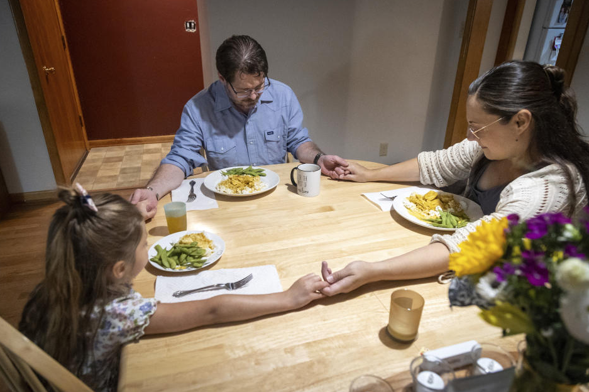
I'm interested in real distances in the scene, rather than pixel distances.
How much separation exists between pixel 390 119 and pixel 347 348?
10.3ft

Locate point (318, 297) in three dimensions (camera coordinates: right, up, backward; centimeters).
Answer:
(6, -26, -93)

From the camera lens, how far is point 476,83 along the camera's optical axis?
47.4 inches

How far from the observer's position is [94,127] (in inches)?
184

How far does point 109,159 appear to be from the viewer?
173 inches

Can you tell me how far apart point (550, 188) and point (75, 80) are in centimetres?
494

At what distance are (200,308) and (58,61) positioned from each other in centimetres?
399

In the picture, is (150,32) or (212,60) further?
(150,32)

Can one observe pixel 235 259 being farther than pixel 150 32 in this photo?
No

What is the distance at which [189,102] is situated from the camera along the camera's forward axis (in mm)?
1964

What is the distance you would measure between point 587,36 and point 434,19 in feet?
3.78

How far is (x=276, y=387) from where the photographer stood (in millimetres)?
704

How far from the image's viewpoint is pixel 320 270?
3.43 ft

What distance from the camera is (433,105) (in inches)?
145

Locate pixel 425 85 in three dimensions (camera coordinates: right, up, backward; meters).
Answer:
(1.28, 1.07, -3.56)

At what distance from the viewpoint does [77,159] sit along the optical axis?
13.3ft

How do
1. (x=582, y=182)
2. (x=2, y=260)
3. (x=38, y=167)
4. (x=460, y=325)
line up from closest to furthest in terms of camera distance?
(x=460, y=325)
(x=582, y=182)
(x=2, y=260)
(x=38, y=167)

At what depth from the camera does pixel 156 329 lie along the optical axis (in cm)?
82

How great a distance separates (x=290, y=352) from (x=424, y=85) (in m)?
3.36

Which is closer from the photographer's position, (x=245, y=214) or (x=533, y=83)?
(x=533, y=83)

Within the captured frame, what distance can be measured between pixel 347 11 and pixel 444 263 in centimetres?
268

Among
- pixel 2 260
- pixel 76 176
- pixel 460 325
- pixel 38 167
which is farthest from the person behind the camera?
pixel 76 176

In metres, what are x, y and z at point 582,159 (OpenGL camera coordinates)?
(0.87, 0.11, -1.12)
